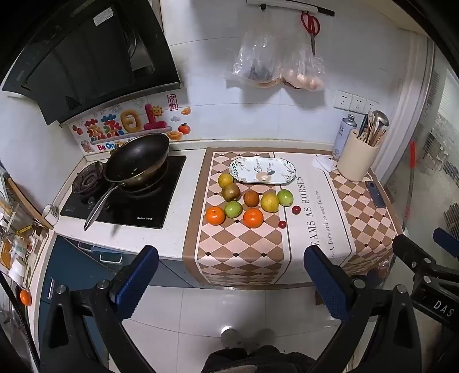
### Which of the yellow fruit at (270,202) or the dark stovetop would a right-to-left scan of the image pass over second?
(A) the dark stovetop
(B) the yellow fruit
(A)

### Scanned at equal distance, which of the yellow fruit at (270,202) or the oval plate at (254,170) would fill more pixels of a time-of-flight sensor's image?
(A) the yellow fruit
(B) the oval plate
(B)

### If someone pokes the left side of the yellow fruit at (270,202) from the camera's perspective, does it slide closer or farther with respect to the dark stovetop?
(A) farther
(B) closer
(A)

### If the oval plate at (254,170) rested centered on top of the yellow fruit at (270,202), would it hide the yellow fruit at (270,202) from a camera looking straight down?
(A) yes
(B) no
(A)

